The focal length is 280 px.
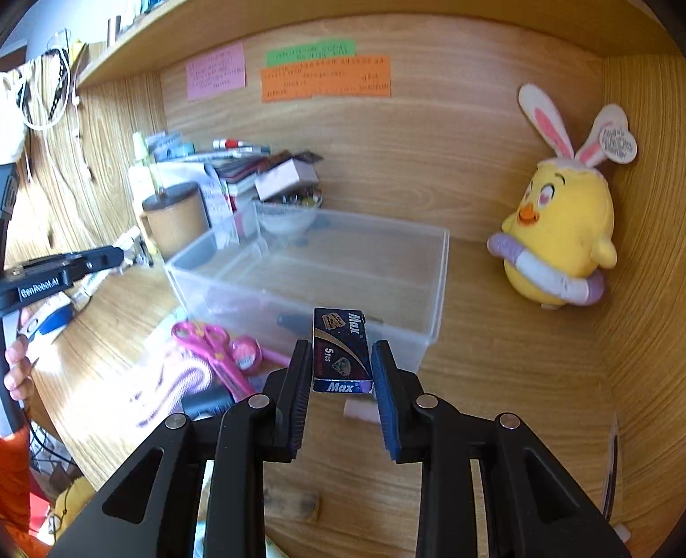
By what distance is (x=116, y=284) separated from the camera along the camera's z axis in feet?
1.125

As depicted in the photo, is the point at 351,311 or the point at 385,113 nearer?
the point at 351,311

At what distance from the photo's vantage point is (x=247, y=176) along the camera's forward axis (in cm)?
37.4

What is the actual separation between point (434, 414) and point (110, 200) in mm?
577

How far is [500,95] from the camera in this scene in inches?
10.29

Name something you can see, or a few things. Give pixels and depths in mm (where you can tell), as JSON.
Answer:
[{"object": "small dark-blue cardboard box", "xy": [343, 349], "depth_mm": 126}, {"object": "clear plastic bin", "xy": [438, 271]}]

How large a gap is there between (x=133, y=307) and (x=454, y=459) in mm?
402

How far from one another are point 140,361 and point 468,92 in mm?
513

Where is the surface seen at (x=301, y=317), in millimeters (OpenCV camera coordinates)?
(-31, 28, 200)

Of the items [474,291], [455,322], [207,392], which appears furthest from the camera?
[474,291]

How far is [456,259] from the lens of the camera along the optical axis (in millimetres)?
365

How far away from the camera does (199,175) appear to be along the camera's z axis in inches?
13.09

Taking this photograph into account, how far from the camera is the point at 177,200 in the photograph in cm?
30.1

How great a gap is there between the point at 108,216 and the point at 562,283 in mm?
680

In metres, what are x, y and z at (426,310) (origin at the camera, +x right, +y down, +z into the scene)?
(0.090, 0.033, 0.287)

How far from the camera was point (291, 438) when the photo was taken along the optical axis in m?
0.068

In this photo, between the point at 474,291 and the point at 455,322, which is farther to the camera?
the point at 474,291

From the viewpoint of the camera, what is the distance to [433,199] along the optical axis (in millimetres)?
387
